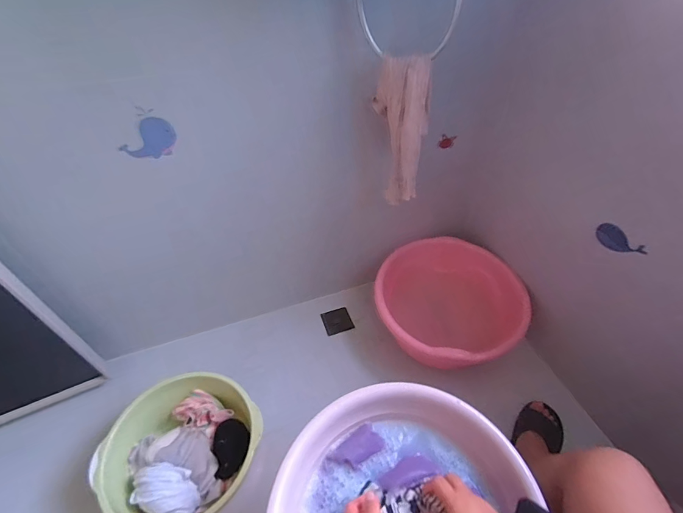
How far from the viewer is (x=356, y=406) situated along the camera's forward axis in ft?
2.123

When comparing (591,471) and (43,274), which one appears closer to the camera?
(591,471)

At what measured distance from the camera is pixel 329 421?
62.6 cm

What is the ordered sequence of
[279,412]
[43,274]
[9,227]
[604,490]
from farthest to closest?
[279,412] → [43,274] → [9,227] → [604,490]

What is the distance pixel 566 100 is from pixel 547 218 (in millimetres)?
366

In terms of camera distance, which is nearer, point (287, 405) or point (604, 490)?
point (604, 490)

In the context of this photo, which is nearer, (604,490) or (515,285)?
(604,490)

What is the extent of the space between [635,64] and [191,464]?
1.436 metres

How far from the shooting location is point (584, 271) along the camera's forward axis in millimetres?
1042

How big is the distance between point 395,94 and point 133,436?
3.516 feet

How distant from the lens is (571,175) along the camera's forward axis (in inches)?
43.06

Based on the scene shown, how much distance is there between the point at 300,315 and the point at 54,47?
88.3 centimetres

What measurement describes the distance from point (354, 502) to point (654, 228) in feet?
3.148

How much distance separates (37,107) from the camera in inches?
29.21

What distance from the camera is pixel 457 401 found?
2.073 ft

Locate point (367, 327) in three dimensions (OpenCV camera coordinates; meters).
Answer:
(0.096, 0.253, 1.277)

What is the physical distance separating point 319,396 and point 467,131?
1.035 metres

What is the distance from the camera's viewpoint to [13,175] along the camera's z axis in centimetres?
76.7

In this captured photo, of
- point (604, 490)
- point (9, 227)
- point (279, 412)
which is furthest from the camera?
point (279, 412)

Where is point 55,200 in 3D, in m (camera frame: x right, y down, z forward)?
(-0.641, -0.125, 0.834)

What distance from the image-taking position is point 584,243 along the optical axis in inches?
41.07

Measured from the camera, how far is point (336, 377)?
1.207 metres

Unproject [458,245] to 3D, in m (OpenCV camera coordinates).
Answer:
(0.393, -0.036, 1.188)
